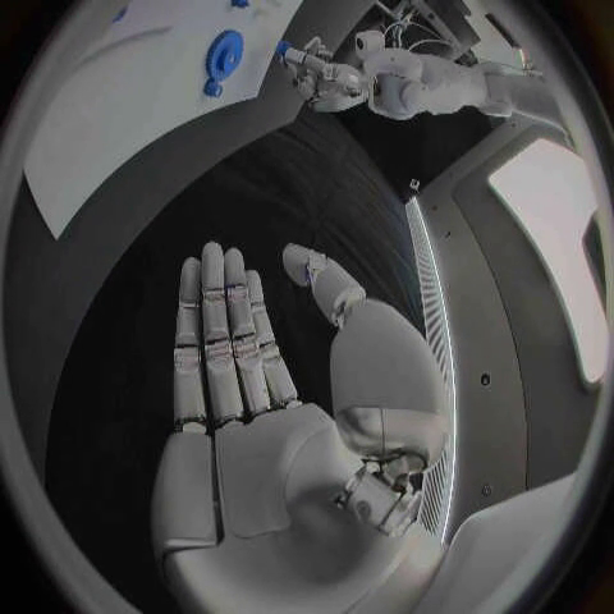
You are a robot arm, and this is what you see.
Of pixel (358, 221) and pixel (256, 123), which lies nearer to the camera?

Pixel (256, 123)

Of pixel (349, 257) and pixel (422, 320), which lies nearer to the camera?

Pixel (349, 257)

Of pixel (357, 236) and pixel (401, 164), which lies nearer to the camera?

Pixel (357, 236)

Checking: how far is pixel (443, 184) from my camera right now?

1.9 m

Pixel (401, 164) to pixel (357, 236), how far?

2.3 m

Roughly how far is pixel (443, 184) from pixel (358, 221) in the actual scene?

2.2 m

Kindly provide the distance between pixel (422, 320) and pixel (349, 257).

1.2 m

